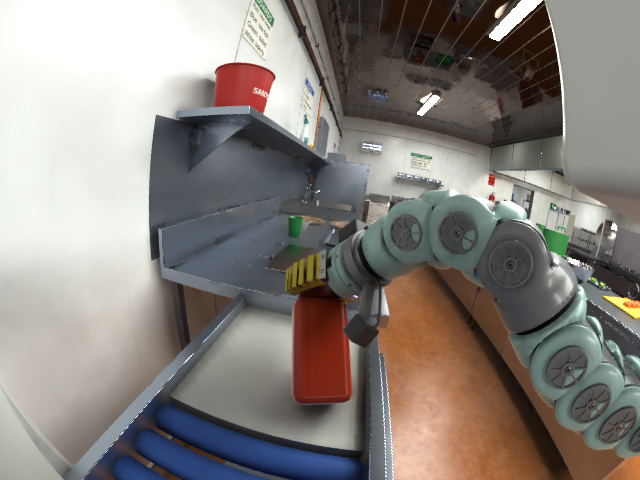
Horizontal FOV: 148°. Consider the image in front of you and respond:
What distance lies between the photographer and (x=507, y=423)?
3.047 feet

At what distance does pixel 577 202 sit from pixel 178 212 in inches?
413.15

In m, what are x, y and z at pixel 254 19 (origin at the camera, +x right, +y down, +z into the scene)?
(-0.310, -1.044, 0.820)

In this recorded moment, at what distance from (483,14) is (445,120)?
3.71 meters

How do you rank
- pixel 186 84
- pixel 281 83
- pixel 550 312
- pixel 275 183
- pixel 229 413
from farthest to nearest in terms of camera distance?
pixel 275 183, pixel 281 83, pixel 186 84, pixel 229 413, pixel 550 312

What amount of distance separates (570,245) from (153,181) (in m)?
6.50

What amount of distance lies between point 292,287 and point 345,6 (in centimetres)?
258.9

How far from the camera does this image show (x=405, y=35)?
1898 mm

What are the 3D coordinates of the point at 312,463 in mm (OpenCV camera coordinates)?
(-8, 245, 195)

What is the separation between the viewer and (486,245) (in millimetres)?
152

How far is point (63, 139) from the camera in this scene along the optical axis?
10.76 inches

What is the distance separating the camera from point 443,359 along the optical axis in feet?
5.35

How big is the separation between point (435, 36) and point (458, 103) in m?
2.05

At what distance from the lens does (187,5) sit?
0.44 m

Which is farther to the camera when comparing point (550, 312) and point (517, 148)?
point (517, 148)

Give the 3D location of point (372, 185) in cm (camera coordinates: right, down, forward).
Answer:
(137.8, -143.0, 632.1)

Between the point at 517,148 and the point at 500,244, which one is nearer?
the point at 500,244

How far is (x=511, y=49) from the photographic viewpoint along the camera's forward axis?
1.43m

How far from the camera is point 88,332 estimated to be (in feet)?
1.28

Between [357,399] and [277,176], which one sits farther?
[277,176]

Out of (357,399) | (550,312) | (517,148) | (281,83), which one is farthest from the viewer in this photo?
(517,148)

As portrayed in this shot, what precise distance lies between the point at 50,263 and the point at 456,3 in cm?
274.0

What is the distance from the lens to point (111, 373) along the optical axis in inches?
17.66
